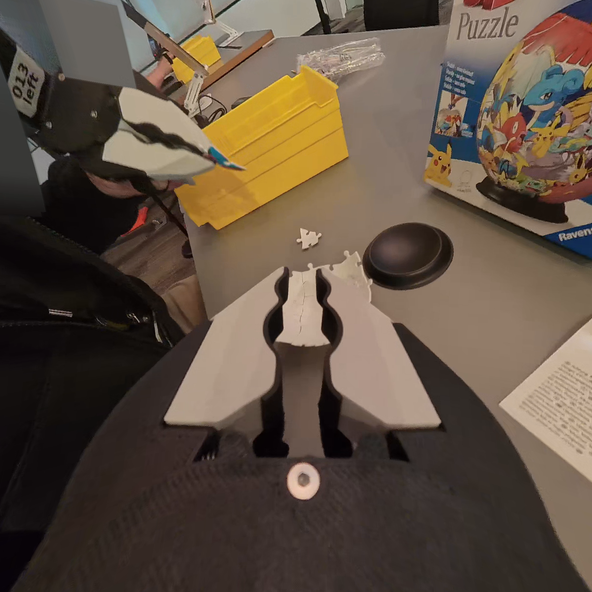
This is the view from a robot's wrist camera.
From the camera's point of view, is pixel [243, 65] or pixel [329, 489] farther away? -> Pixel [243, 65] is more distant.
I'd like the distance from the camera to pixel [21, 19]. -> Its depth is about 227.2 cm.
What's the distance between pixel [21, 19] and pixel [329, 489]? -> About 392.1 cm, straight-line.
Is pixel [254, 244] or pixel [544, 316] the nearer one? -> The closer one is pixel [544, 316].
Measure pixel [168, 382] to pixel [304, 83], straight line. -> 62.2 cm
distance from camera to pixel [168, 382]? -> About 7.3 cm.
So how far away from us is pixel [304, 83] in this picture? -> 51.8 cm.
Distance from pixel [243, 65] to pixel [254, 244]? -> Close to 142.8 cm.
